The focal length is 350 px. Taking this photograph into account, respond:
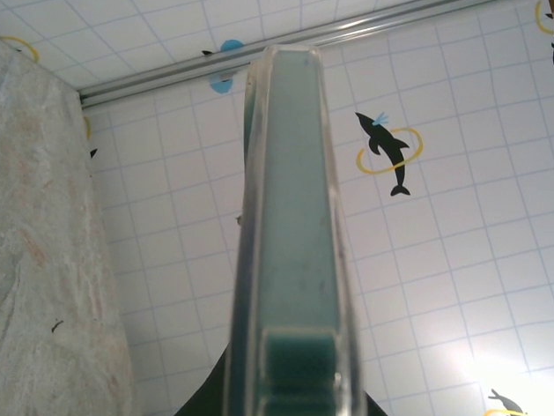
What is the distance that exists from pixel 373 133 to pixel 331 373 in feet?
2.259

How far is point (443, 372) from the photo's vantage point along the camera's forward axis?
65.9 cm

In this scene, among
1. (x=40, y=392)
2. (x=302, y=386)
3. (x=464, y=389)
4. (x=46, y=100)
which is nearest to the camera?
(x=302, y=386)

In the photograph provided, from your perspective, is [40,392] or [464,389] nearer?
[40,392]

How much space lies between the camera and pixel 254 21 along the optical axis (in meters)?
0.615

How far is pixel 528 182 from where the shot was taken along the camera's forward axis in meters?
0.672

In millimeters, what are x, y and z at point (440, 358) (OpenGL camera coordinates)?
(316, -290, -660)

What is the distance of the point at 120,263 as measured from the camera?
0.693 m

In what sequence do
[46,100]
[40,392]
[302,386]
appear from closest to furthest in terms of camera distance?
[302,386] < [40,392] < [46,100]

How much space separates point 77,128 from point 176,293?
1.175 feet

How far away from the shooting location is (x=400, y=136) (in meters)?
0.687

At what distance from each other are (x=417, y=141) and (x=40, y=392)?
0.717 metres

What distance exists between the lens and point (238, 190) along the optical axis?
0.693 m

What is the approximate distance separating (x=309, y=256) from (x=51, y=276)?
52.0 cm

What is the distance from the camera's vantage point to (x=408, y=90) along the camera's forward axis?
0.691m

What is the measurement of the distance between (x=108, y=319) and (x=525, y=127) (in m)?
0.852

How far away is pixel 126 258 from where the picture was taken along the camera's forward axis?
2.274 ft

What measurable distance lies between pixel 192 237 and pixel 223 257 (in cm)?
7.4

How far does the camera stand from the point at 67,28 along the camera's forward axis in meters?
0.519

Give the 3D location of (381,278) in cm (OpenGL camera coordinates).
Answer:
(20.4, -13.7, -67.3)

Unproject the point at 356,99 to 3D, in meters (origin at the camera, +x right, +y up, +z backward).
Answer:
(0.159, 0.218, -0.694)

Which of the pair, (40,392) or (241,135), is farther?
(241,135)

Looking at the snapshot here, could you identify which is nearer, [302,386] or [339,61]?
[302,386]
